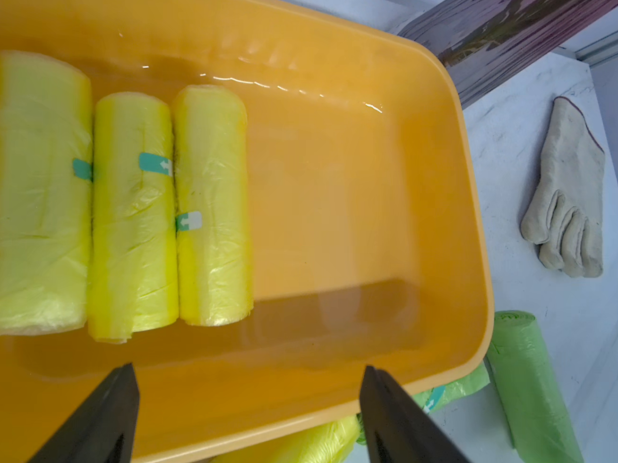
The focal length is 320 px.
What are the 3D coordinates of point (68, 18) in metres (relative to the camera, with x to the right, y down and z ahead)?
(-0.148, -0.123, 0.167)

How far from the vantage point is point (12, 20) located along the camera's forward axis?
0.151 meters

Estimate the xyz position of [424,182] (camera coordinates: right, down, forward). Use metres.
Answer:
(0.105, -0.044, 0.314)

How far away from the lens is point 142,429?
153 mm

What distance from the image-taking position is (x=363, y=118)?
32.0 centimetres

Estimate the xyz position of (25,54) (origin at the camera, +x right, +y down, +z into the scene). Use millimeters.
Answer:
(-149, -87, 141)

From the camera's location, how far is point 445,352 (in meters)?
0.266

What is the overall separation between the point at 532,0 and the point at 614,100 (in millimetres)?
484

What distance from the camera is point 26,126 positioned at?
0.454ft

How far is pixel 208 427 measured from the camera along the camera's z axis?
0.526ft

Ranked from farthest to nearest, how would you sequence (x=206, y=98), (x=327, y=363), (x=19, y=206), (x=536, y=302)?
1. (x=536, y=302)
2. (x=327, y=363)
3. (x=206, y=98)
4. (x=19, y=206)

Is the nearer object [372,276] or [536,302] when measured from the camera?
[372,276]

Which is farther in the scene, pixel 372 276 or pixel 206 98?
pixel 372 276

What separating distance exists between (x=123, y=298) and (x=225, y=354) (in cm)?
9.4

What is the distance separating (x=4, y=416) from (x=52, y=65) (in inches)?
6.72

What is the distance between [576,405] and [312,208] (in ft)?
1.352

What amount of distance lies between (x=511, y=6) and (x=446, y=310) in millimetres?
236

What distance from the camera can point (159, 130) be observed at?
0.576ft

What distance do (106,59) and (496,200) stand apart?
43.6 cm

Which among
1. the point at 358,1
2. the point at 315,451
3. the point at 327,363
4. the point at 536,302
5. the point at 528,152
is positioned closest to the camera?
the point at 315,451

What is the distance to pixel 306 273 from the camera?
10.66 inches

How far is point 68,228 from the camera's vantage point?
0.147 metres

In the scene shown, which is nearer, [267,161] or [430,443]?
[430,443]
